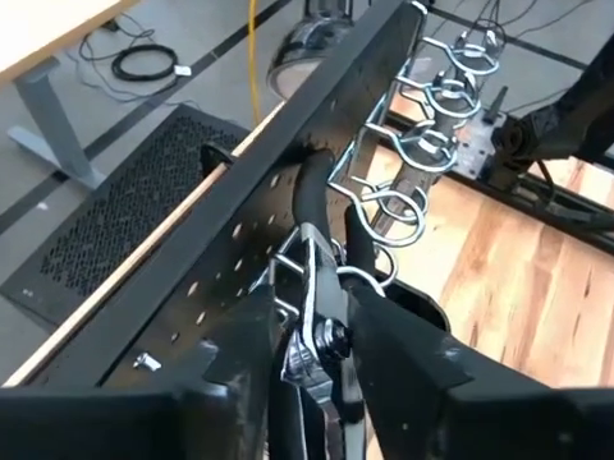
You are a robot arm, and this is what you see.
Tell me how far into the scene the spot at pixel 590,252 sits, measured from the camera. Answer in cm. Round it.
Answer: I'd estimate 69 centimeters.
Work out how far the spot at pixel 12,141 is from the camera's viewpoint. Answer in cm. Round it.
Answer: 165 centimeters.
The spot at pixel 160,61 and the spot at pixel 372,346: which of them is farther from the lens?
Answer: The spot at pixel 160,61 is the more distant one.
